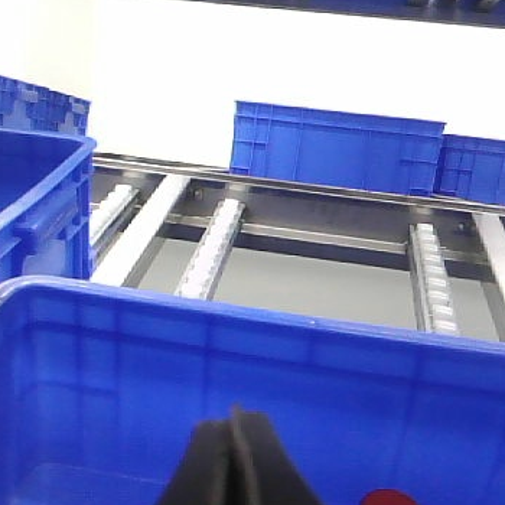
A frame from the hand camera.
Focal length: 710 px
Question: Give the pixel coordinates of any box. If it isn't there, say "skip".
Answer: [336, 329]

